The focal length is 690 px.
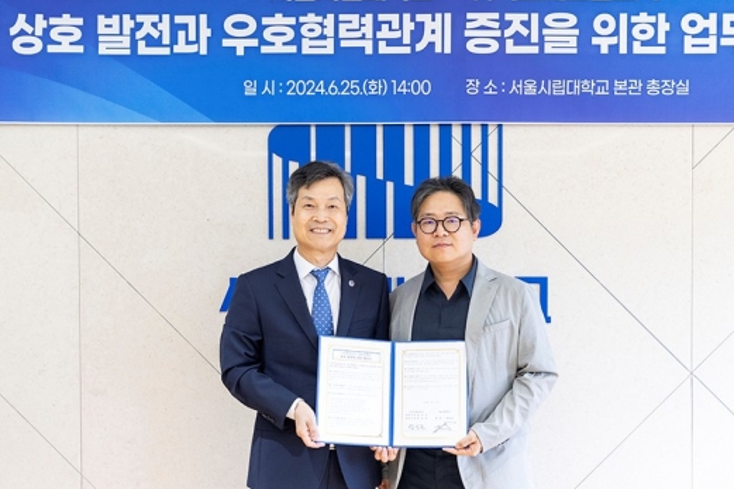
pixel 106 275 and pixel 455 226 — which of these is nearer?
pixel 455 226

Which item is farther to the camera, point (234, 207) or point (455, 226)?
point (234, 207)

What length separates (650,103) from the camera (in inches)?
96.7

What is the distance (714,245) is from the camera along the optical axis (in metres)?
2.49

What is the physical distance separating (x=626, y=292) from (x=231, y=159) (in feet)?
5.05

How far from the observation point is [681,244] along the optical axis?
249 centimetres

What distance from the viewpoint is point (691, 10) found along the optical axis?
2455 millimetres

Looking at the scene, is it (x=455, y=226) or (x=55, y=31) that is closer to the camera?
(x=455, y=226)

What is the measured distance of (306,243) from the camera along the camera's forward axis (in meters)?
1.93

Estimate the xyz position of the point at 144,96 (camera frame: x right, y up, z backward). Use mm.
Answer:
(-812, 540, -2548)

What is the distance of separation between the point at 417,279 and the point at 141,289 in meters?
1.15

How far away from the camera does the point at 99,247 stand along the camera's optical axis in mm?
2602

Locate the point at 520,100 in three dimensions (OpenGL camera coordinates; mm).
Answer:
(555, 519, -2474)

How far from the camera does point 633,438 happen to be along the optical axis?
2.50 m

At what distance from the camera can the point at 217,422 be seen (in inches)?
101

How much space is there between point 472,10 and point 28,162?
5.70ft

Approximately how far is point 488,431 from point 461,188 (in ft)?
2.21

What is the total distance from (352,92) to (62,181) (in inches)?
44.9

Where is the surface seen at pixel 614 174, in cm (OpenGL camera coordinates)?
(91, 26, -250)

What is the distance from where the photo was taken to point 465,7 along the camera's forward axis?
8.15 feet

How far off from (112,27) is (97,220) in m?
0.71
